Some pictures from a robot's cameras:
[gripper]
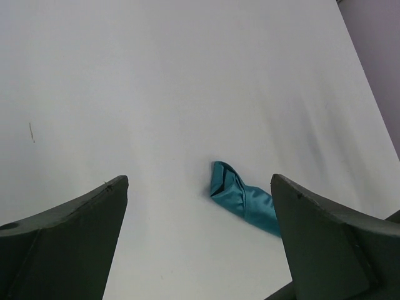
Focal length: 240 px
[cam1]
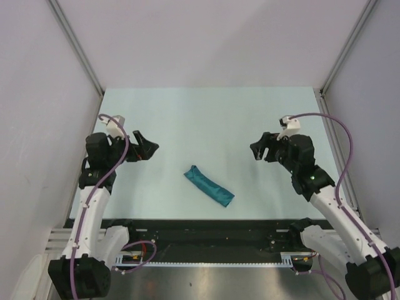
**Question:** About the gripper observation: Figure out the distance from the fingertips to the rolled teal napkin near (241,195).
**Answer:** 22.5 centimetres

